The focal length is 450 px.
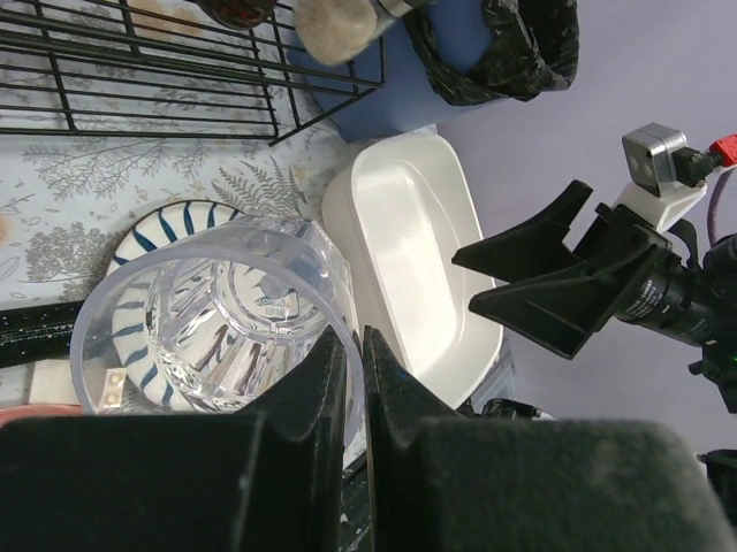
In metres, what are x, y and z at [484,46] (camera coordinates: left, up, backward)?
(-0.114, 0.215, -0.411)

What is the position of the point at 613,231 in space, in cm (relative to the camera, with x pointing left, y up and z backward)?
(-18.7, 3.6, -33.1)

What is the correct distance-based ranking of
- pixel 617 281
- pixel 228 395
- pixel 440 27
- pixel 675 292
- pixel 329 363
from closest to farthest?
pixel 329 363
pixel 228 395
pixel 617 281
pixel 675 292
pixel 440 27

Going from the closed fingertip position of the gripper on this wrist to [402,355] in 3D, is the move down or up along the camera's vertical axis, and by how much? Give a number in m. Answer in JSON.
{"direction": "down", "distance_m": 0.070}

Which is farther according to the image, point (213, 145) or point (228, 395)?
point (213, 145)

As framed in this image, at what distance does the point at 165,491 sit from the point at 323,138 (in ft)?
1.939

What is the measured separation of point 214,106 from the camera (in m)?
0.461

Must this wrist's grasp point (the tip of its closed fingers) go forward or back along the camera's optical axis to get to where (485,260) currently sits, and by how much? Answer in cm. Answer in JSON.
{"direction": "forward", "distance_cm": 23.6}

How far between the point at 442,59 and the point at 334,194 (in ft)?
0.601

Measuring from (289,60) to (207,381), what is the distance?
489mm

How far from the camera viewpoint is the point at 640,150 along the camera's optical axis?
0.999ft

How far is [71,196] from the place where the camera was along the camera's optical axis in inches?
14.06

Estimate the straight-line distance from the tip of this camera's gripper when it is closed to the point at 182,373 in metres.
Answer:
0.078

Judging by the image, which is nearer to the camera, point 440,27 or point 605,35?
point 440,27

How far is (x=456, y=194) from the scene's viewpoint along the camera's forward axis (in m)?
0.705

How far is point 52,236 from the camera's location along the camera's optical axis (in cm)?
34.4

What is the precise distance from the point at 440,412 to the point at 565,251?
1.108 feet

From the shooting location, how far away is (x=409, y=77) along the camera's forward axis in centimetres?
46.6

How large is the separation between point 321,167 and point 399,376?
0.511 m

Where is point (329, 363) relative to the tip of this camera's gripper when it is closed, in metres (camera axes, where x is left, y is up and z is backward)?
(0.006, -0.001, 0.044)

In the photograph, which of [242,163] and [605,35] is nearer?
[242,163]

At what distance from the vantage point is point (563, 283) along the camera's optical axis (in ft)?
0.998

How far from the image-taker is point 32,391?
1.056ft

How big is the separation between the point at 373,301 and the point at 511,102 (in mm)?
485

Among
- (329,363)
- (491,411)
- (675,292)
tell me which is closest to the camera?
(329,363)

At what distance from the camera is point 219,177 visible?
46.3 cm

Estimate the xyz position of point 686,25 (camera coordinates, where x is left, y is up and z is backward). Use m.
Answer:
(-0.454, 0.353, -0.620)
